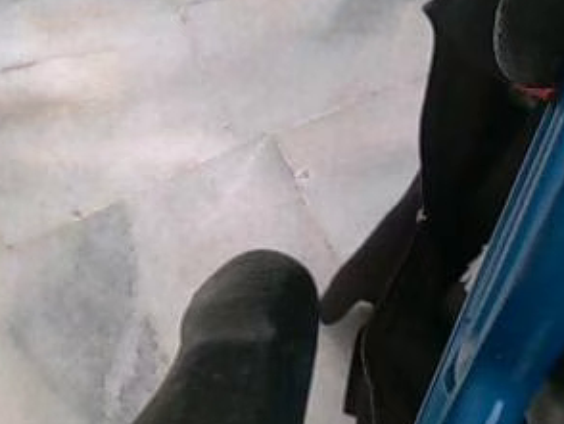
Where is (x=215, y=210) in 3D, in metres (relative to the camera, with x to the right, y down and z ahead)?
(-0.072, -0.001, 0.875)

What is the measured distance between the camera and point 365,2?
954 mm

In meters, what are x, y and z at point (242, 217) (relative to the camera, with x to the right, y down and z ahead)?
(-0.042, 0.007, 0.870)

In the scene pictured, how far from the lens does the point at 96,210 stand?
0.882m

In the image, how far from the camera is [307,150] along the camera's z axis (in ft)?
2.931

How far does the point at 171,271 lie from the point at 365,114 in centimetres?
28.6

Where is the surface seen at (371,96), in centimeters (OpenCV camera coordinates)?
(10.6, -13.4, 91.1)

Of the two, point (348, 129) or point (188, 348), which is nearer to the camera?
point (188, 348)

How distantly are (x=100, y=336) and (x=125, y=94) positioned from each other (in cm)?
28.5

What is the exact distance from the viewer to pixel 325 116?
90.6 centimetres

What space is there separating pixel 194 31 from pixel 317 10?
0.150 metres

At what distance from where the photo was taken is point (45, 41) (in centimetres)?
95.6

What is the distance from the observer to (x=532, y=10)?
0.350 ft

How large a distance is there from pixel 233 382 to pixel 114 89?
89.6 cm

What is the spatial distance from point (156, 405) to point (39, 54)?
3.088 ft

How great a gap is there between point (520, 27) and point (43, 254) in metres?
0.816

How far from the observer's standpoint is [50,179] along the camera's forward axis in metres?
0.897

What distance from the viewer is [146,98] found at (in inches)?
36.40

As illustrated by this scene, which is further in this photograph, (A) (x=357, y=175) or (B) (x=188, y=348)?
(A) (x=357, y=175)

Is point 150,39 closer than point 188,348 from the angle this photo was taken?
No

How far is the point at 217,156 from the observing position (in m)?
0.896
